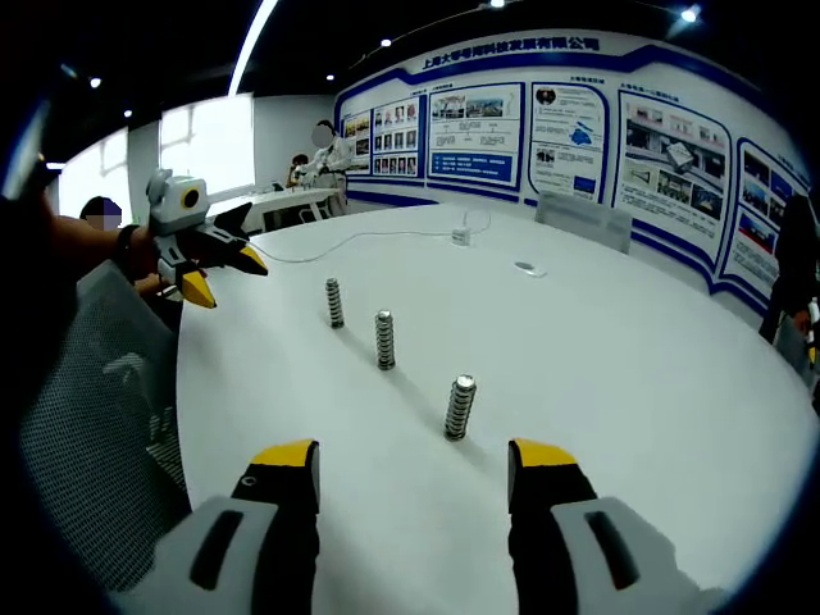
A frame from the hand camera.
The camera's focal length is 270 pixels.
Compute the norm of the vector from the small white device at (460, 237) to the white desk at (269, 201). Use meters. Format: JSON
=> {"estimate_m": 1.925}
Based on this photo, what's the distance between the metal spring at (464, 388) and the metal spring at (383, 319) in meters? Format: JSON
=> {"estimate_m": 0.097}
